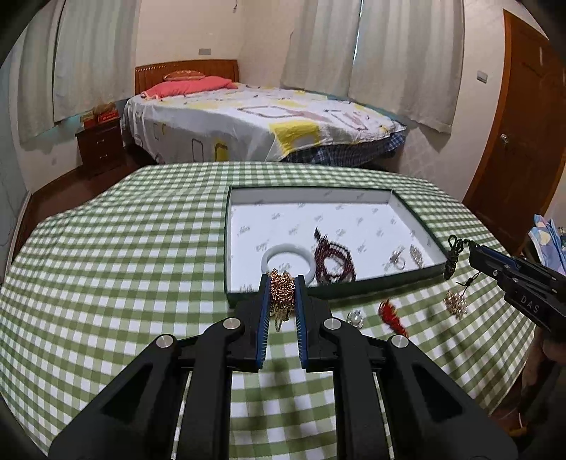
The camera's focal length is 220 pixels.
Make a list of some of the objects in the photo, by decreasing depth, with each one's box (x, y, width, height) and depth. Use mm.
red pillow: [163, 70, 42, 11]; 1583 mm
bed: [123, 60, 282, 107]; 602 mm
silver ring: [261, 243, 55, 43]; 290 mm
red tassel: [379, 299, 30, 39]; 222 mm

